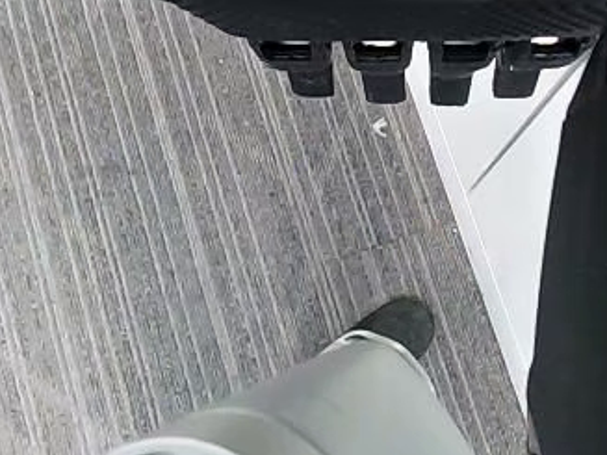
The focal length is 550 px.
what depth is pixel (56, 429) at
Around 604 millimeters.

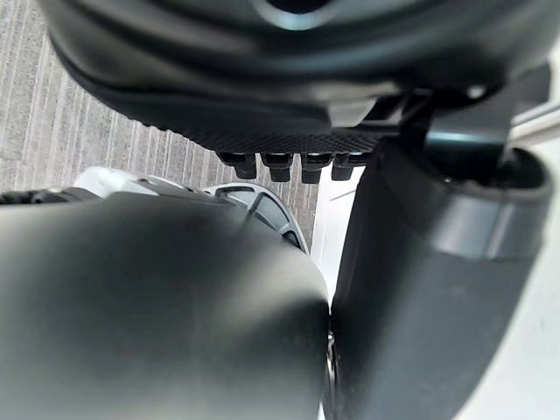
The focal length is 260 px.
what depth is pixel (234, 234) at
Around 95 millimeters.

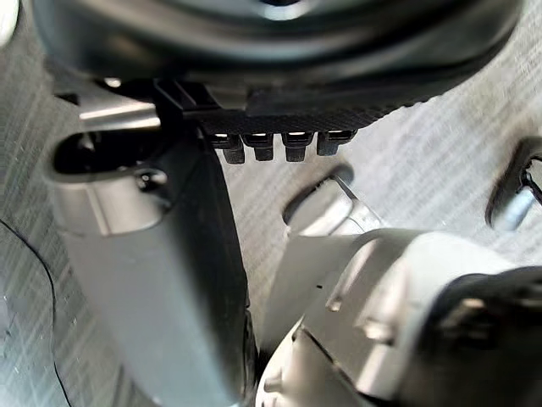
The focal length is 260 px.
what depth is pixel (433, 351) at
Around 67 millimeters.

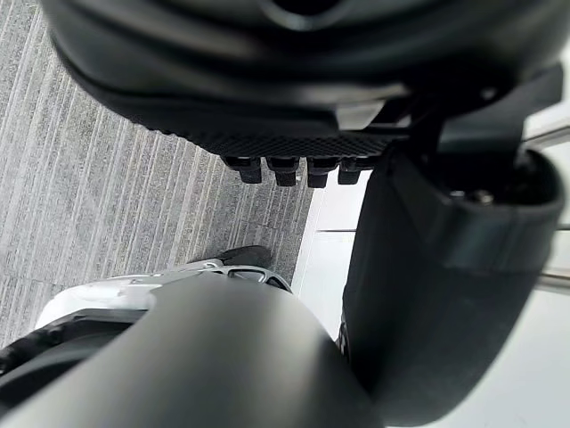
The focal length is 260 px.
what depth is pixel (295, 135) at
Around 63 millimeters.

